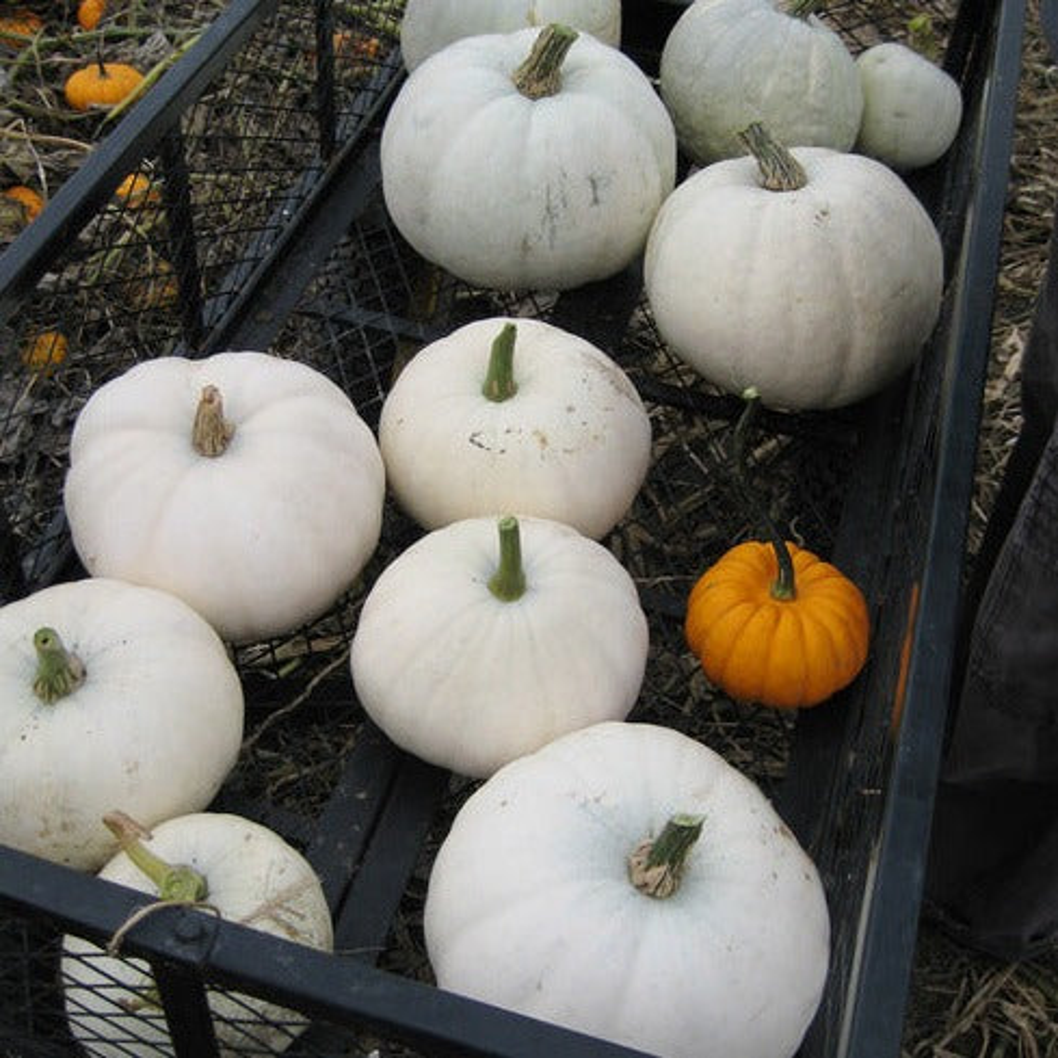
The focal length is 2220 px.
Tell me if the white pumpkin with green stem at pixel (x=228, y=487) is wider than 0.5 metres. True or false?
False
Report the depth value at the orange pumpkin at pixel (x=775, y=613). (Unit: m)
Roughly 1.5 metres
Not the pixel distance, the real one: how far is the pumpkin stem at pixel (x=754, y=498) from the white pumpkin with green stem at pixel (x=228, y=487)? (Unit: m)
Roughly 0.3 metres
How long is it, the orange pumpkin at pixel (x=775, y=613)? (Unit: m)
Roughly 0.2 metres
